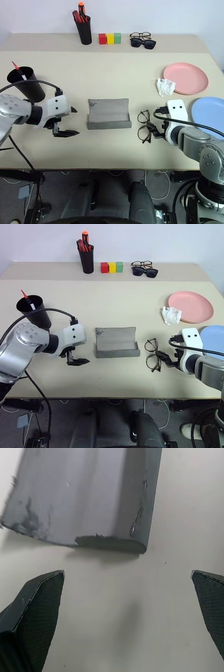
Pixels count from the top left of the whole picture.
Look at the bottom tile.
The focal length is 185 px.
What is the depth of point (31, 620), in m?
0.063
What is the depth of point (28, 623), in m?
0.061
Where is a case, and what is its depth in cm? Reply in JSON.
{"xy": [87, 494], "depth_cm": 17.7}
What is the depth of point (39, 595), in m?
0.070
